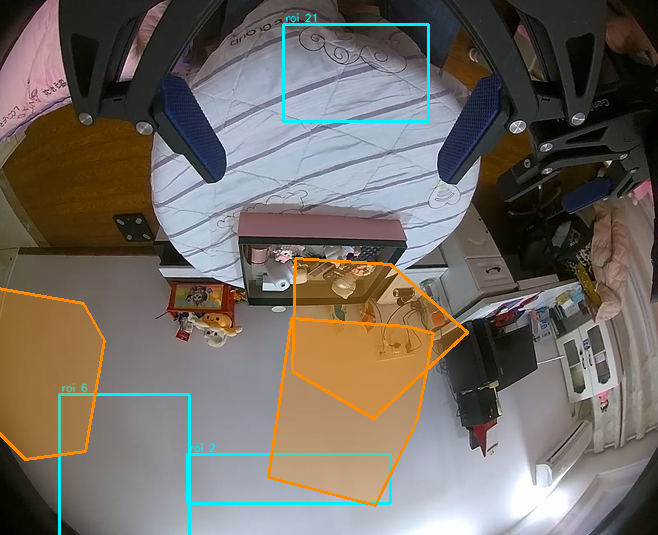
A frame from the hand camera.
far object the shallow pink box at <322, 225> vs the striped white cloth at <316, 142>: the shallow pink box
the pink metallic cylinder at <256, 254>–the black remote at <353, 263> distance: 18 centimetres
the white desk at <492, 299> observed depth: 101 centimetres
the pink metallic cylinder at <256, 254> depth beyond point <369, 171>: 6 centimetres
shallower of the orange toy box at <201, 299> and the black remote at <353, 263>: the black remote
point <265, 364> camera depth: 119 centimetres
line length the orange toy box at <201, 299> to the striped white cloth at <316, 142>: 105 centimetres
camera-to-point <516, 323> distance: 153 centimetres
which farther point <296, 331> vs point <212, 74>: point <296, 331>
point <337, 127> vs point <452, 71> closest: point <337, 127>
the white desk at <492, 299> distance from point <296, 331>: 102 centimetres
